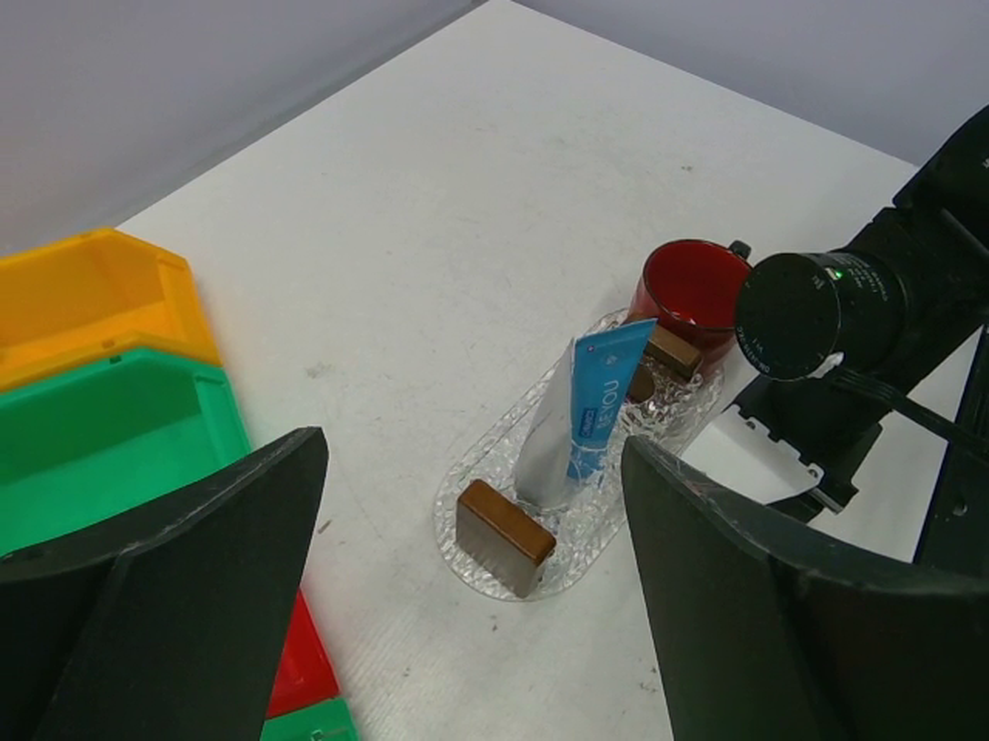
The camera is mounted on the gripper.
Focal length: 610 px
measured fingertip distance to the brown block at (502, 536) (meters) ... 0.197
the silver toothpaste tube at (546, 446) approach-axis distance ahead of gripper (meters) ... 0.088
claw tip to the blue toothpaste tube at (600, 402) distance (meters) ... 0.207
hand lateral shift for the silver toothpaste tube at (546, 446) (meters) ... right 0.032
